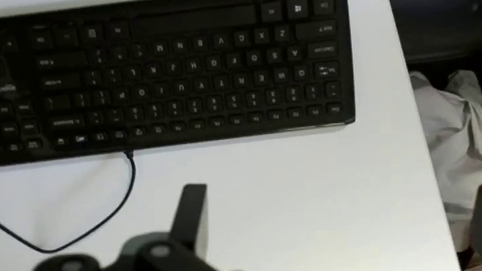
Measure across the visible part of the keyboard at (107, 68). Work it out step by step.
True span ~ 13.7 cm
Opposite edges: (100, 5), (118, 151)
Apparent span = sqrt((118 - 100)**2 + (151 - 5)**2) = 147 px
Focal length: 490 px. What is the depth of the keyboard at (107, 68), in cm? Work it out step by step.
Distance from the camera = focal length * true span / apparent span = 490 * 13.7 / 147 = 45.7 cm
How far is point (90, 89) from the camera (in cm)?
46.5
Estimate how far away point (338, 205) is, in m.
0.530
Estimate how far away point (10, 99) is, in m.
0.463
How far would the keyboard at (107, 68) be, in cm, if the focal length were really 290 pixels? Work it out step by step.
Distance from the camera = focal length * true span / apparent span = 290 * 13.7 / 147 = 27.0 cm
